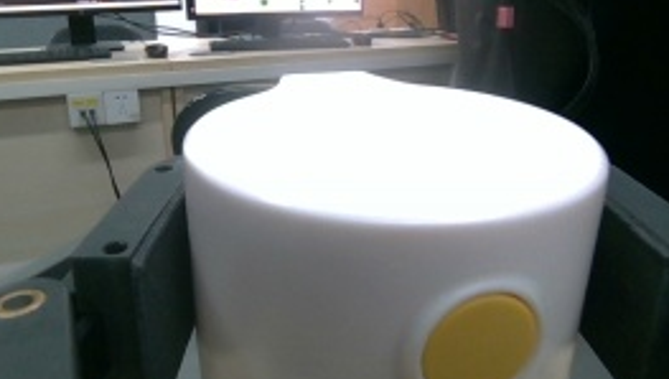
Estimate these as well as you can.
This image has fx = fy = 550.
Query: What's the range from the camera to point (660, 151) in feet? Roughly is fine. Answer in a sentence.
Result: The picture puts point (660, 151) at a depth of 5 feet.
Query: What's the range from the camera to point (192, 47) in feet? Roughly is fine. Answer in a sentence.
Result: The picture puts point (192, 47) at a depth of 5 feet.
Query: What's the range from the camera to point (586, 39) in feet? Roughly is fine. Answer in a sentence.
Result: The picture puts point (586, 39) at a depth of 5 feet.
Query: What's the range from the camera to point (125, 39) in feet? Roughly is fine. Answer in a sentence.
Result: The picture puts point (125, 39) at a depth of 6 feet.
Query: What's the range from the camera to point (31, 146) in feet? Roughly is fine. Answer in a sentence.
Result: The picture puts point (31, 146) at a depth of 4 feet.
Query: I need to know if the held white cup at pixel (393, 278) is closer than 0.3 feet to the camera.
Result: Yes.
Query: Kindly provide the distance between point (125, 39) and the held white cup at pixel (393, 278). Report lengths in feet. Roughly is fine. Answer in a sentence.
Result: Measured in 3D, the distance from point (125, 39) to the held white cup at pixel (393, 278) is 6 feet.
